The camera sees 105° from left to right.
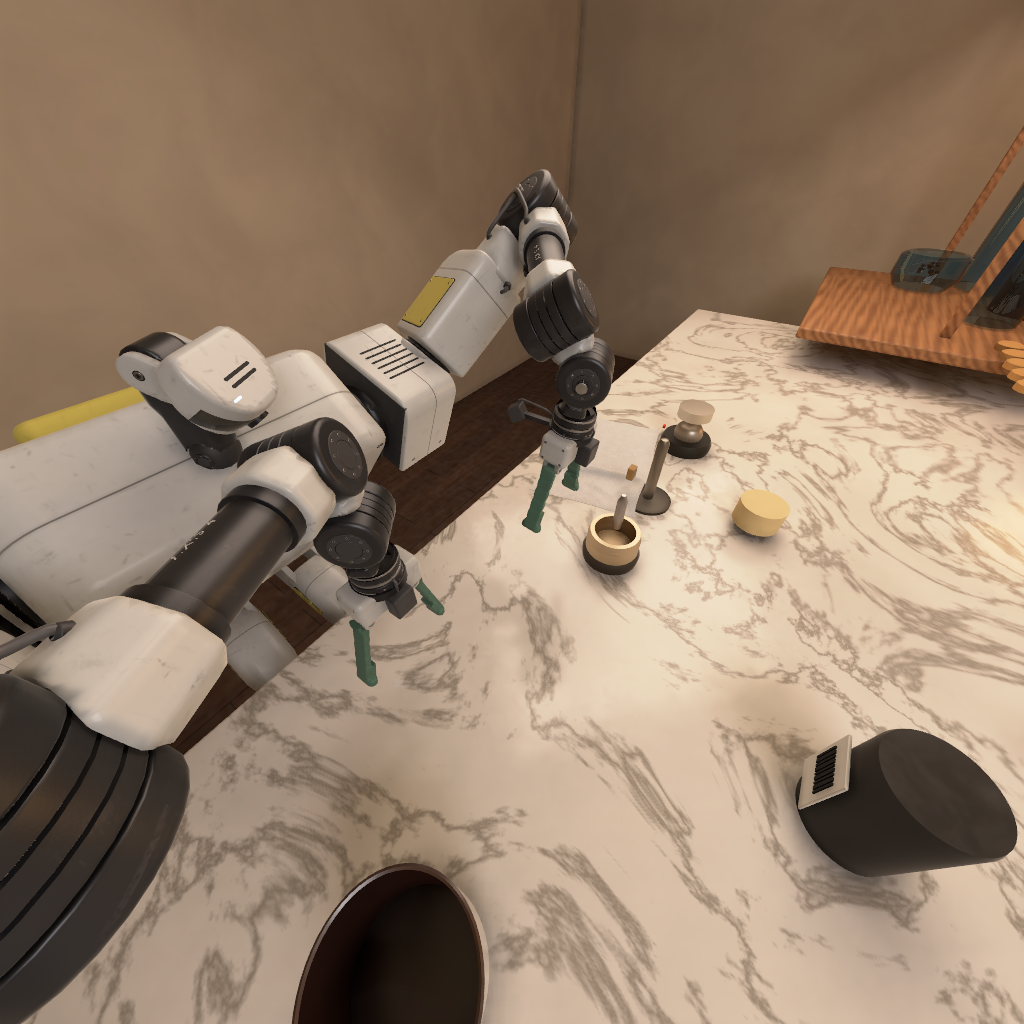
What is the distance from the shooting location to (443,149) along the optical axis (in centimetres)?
205.3

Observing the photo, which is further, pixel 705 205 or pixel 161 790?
pixel 705 205

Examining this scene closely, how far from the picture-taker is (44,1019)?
0.413 metres

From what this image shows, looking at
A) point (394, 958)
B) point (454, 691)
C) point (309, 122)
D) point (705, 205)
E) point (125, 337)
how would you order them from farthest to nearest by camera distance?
point (705, 205)
point (309, 122)
point (125, 337)
point (454, 691)
point (394, 958)

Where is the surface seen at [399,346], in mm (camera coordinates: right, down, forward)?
(-184, -270, 636)

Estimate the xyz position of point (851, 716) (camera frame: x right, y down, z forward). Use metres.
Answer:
(0.542, 0.326, 0.623)

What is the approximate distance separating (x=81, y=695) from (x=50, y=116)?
182.3 centimetres

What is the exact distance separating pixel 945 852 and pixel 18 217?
2.256 meters

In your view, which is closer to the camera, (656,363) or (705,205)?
(656,363)

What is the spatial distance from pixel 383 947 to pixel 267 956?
0.132 m

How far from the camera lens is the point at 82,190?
1164 mm

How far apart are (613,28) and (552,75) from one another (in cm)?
43.9

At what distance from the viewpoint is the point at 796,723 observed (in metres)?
0.616

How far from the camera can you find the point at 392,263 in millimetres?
2072

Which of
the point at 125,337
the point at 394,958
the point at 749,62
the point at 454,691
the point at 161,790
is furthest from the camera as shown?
the point at 749,62

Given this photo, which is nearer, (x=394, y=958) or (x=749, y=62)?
(x=394, y=958)

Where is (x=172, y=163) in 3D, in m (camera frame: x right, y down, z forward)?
(-1.122, -1.152, 1.290)

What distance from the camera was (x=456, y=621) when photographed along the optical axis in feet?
2.467

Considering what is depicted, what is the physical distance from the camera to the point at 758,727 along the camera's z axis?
2.008 ft

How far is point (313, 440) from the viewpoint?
1.080ft

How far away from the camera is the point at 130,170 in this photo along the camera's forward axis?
1.223 m

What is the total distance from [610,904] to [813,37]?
3593mm

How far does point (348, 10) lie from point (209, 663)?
2440 mm
